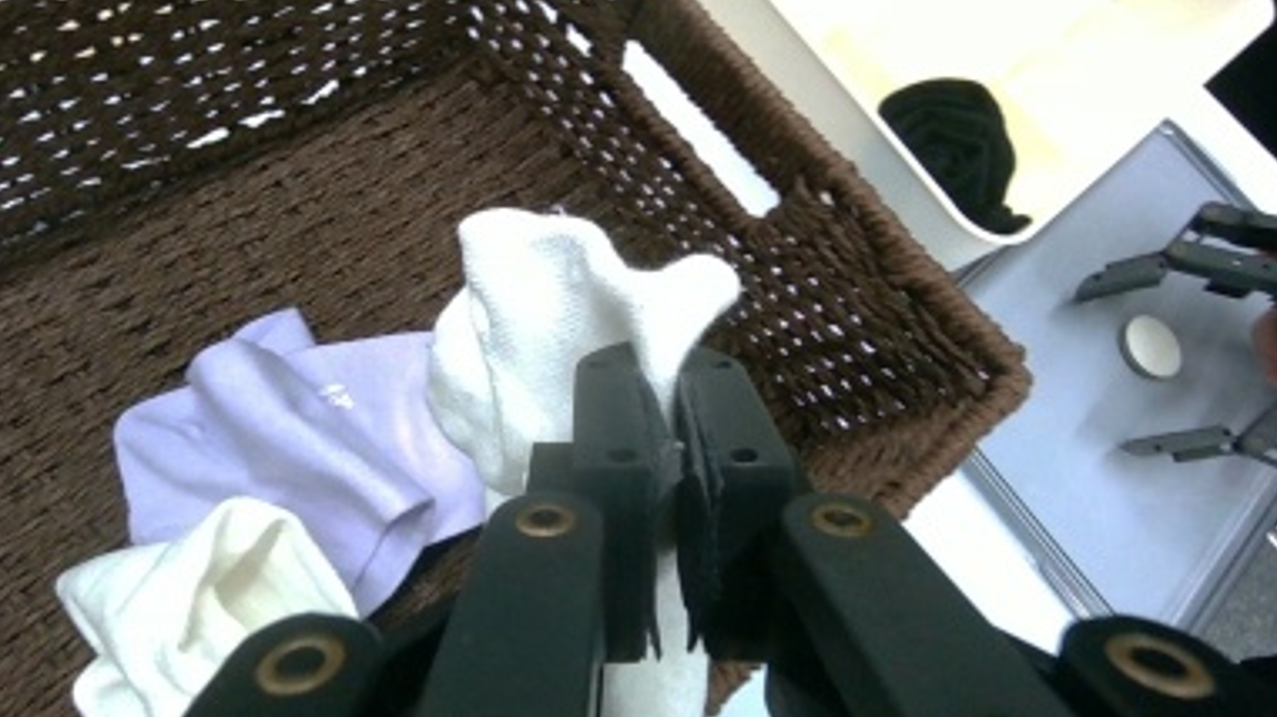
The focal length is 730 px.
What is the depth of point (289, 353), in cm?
26.1
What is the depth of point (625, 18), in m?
0.250
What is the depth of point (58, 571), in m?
0.238
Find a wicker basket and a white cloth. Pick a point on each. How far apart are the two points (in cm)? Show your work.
Wicker basket: pixel (196, 139), depth ≈ 28.9 cm
White cloth: pixel (165, 601), depth ≈ 19.6 cm
Difference in the image plane ≈ 15.9 cm
Depth difference = 28.9 - 19.6 = 9.3 cm
Total distance = √(difference in the image plane² + depth difference²) = √(15.9² + 9.3²) = 18.4 cm
